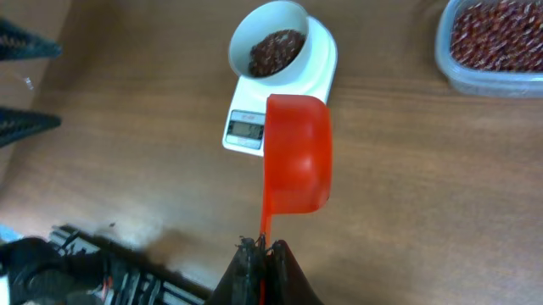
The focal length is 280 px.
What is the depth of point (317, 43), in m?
0.391
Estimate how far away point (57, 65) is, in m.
0.815
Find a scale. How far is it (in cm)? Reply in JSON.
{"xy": [311, 84], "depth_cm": 38.6}
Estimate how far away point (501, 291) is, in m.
0.271
